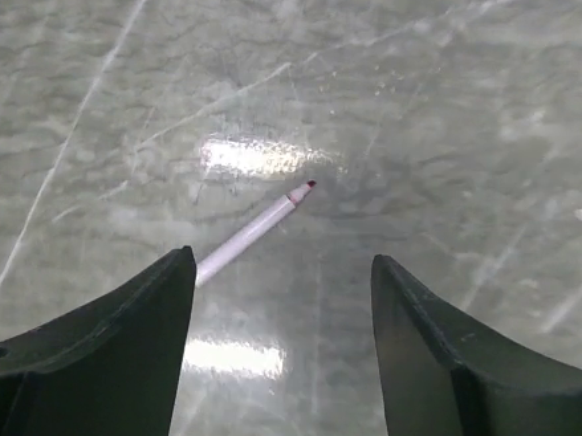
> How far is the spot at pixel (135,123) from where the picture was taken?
Maybe 27.5 centimeters.
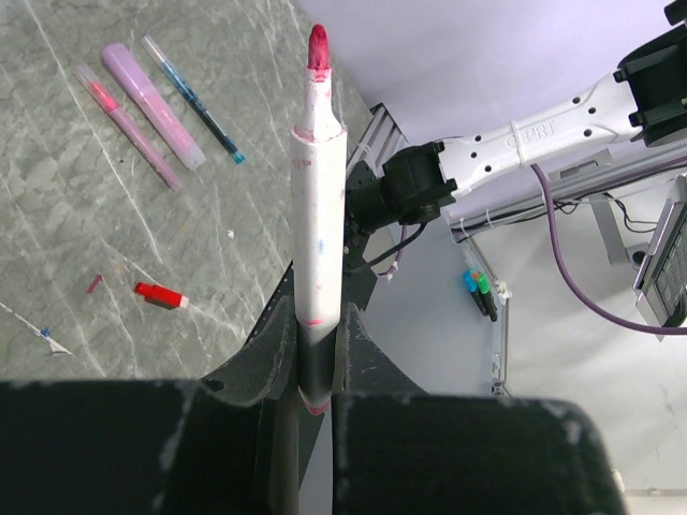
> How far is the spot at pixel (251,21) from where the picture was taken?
Maybe 53.5 centimeters.
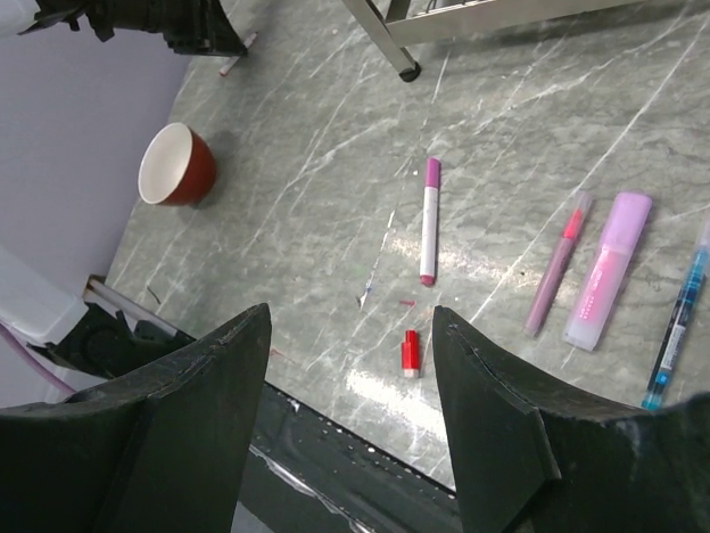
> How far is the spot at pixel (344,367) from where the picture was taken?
Maybe 43.7 centimeters.
